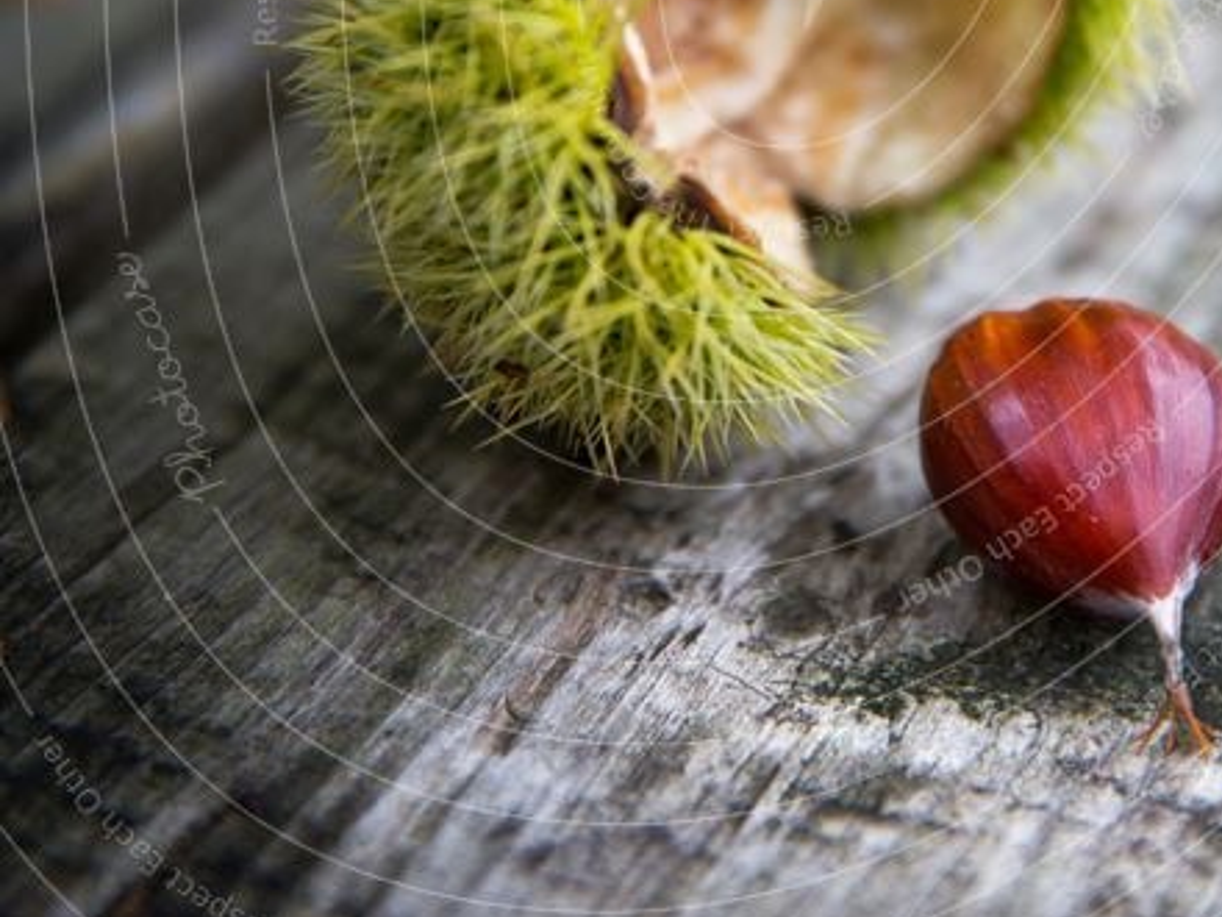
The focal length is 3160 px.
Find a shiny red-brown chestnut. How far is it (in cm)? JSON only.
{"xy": [1092, 465], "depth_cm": 22.0}
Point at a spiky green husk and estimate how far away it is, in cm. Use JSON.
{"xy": [534, 43], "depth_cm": 21.5}
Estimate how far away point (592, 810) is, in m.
0.211
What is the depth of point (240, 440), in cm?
24.0
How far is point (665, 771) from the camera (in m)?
0.213
